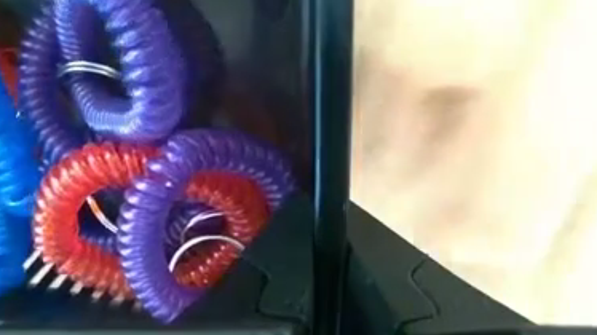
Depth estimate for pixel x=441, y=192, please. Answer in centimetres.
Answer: 18.4 centimetres
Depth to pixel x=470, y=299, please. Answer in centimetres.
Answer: 6.6 centimetres
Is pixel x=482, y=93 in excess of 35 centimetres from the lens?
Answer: No
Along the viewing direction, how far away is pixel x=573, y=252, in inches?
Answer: 7.4 inches
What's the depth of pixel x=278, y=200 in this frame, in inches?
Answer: 5.1 inches
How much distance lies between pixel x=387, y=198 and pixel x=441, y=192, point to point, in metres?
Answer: 0.019 metres
